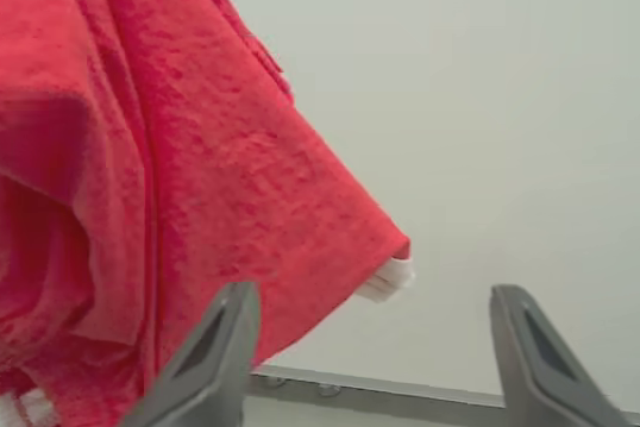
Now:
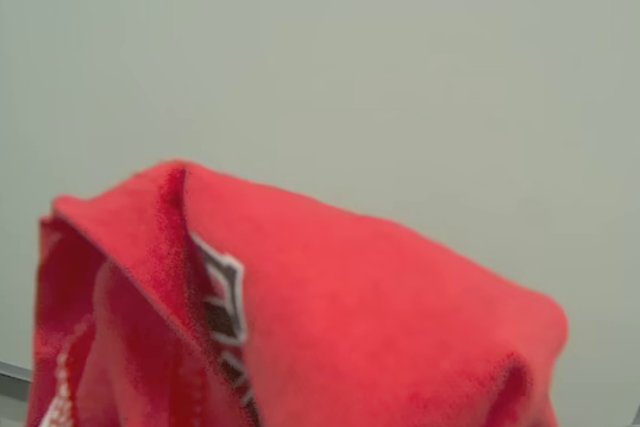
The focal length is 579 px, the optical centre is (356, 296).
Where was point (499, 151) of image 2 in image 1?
[590, 57]
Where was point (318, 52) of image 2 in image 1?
out of view
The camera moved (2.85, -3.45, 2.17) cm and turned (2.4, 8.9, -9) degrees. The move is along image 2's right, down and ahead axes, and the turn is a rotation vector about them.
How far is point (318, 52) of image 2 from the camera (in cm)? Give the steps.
In image 1: out of view, so can't triangulate
Depth by eye ≈ 61.1 cm
